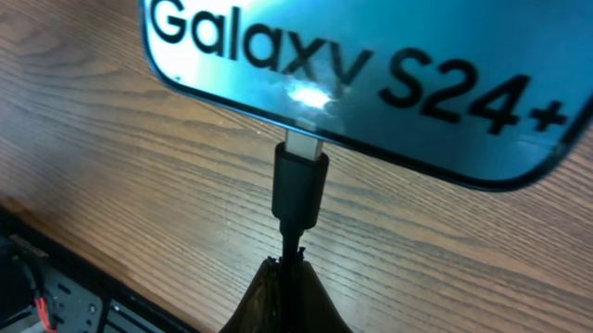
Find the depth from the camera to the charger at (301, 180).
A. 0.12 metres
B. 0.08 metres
B
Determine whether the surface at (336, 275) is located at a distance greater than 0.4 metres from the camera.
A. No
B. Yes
A
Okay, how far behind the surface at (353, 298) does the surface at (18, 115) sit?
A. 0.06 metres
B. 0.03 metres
A
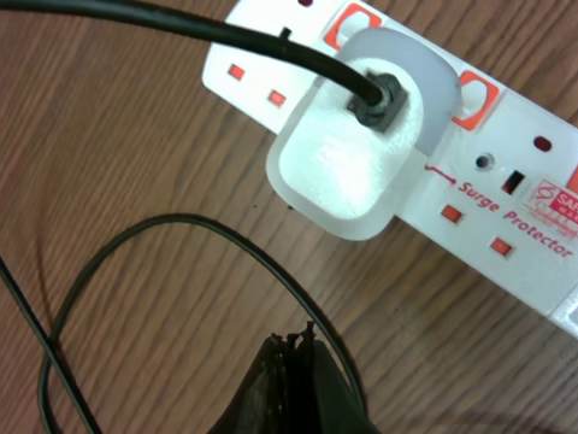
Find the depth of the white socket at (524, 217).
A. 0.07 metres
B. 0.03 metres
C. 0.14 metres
C
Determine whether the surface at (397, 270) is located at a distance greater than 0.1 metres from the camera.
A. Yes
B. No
A
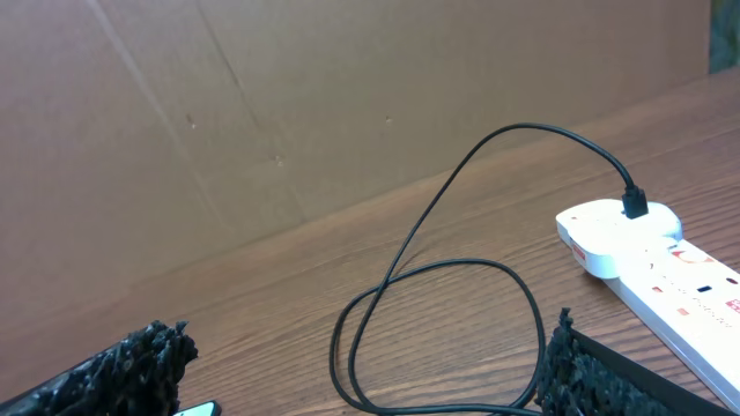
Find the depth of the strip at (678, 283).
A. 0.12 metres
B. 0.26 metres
B
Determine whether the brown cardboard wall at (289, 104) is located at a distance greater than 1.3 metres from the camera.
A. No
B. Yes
A
